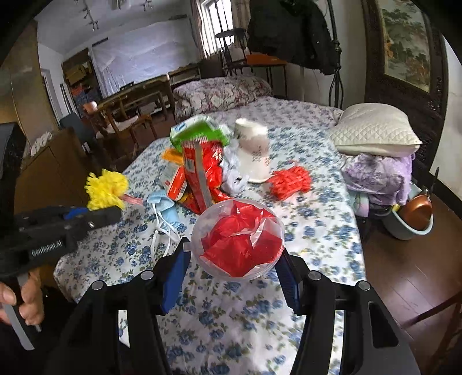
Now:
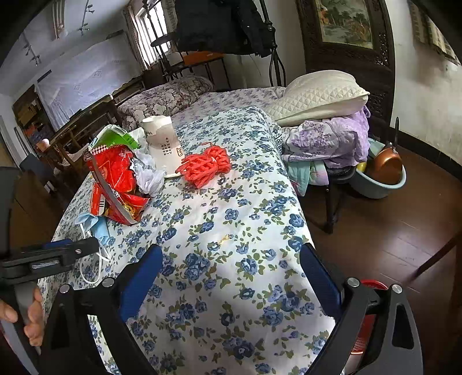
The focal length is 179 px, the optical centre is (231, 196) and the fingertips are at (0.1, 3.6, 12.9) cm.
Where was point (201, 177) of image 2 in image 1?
[289, 193]
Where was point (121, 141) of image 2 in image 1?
[215, 136]
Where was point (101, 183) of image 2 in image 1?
[197, 172]
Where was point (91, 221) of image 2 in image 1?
[164, 203]
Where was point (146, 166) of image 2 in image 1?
[231, 165]
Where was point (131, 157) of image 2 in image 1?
[222, 154]
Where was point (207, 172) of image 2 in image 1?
[294, 190]
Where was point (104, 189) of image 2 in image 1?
[198, 179]
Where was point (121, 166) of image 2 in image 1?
[211, 160]
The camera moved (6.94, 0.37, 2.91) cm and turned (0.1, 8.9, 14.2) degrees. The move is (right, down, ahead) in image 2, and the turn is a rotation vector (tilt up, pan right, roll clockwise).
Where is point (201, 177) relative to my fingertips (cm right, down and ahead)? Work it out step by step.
In image 1: (289, 193)
Lens distortion: small
Corrected for the turn = (289, 193) rotated by (-0.1, -8.9, -14.2) degrees = (257, 183)
Disparity in x = 257 − 201 = 56 px
Pixels from centre = 257 − 231 = 26 px
Depth = (focal length × move right − pixels from centre × move ahead) / disparity = (179 × 6.94 − 26 × 2.91) / 56 = (1242.26 − 75.66) / 56 = 1166.6 / 56 = 20.8 cm
Right of the camera = (x − centre x) × depth / focal length = (201 − 231) × 20.8 / 179 = -3.5 cm
Down from the camera = (y − centre y) × depth / focal length = (177 − 196) × 20.8 / 179 = -2.2 cm
From the fingertips = (right, down, depth) − fingertips = (-3.5, -2.2, 20.8) − (0.1, 3.6, 12.9) = (-3.6, -5.8, 7.9) cm
If I closed now, would that point be between the fingertips? no
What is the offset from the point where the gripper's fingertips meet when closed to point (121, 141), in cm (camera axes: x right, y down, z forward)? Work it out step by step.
In image 1: (215, 136)
Lens distortion: too large to triangulate
Depth ≈ 21.4 cm
Right of the camera ≈ -15.9 cm
Down from the camera ≈ -8.0 cm
From the fingertips = (right, down, depth) − fingertips = (-15.9, -8.0, 21.4) − (0.1, 3.6, 12.9) = (-16.0, -11.6, 8.5) cm
If I closed now, would that point be between the fingertips? no
